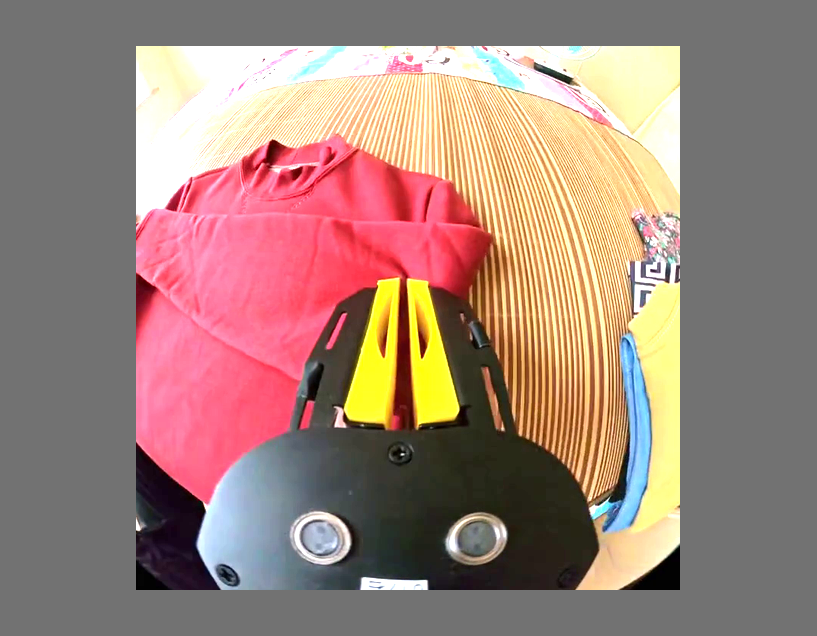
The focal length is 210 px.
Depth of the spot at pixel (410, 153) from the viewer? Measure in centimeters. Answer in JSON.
{"estimate_cm": 26.4}
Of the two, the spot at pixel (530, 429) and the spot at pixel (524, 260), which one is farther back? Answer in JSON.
{"estimate": "spot at pixel (524, 260)"}
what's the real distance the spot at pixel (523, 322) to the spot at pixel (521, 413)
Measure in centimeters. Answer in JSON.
{"estimate_cm": 9.7}
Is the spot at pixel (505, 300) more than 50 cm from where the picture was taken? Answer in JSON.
{"estimate": false}
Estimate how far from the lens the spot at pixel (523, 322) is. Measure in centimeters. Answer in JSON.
{"estimate_cm": 21.5}
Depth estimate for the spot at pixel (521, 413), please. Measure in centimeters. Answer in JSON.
{"estimate_cm": 19.5}
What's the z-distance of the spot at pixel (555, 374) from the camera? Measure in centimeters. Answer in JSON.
{"estimate_cm": 20.3}
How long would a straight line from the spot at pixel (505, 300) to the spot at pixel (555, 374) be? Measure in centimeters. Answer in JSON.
{"estimate_cm": 10.3}
